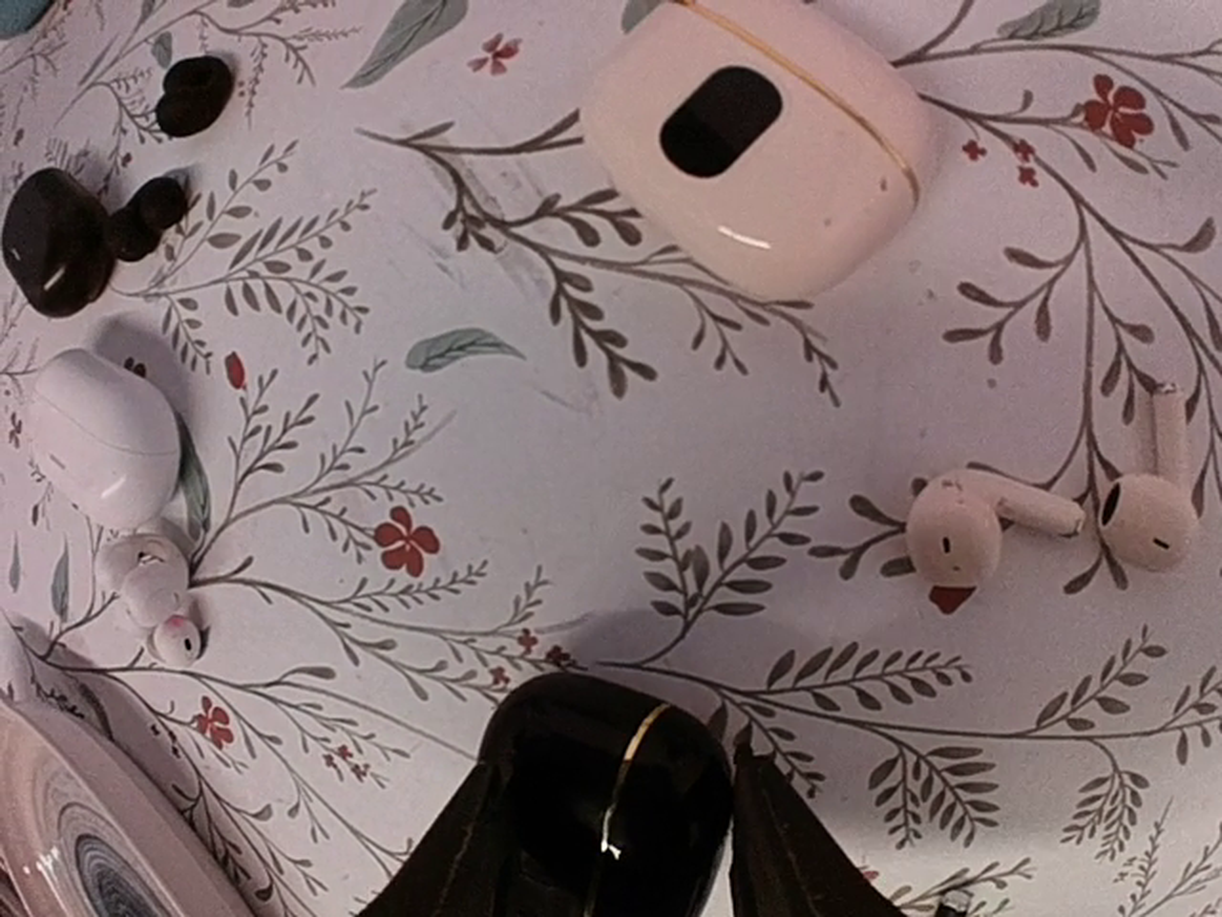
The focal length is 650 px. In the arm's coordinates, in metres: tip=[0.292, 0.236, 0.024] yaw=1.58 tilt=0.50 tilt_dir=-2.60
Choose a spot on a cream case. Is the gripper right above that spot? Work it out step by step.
Cream case: at (749, 123)
Spot straight below the gripper: (622, 788)
Gap right in the image: about 0.022 m
Gap up in the image: about 0.098 m
Image right, in the arm's axes = (cos(yaw), sin(yaw)) = (cos(1.58), sin(1.58)) = (-0.009, 1.000)
Image up, in the arm's axes = (-sin(yaw), cos(yaw)) = (-1.000, -0.009)
Move = gap right * image right + gap up * image up = 0.022 * (-0.009, 1.000) + 0.098 * (-1.000, -0.009) = (-0.098, 0.021) m
New position = tip + move = (0.292, 0.236) + (-0.098, 0.021) = (0.194, 0.257) m
Length of the move = sqrt((-0.098)^2 + 0.021^2) = 0.100 m
Lined up (within 0.02 m)? 0.100 >= 0.02, so no
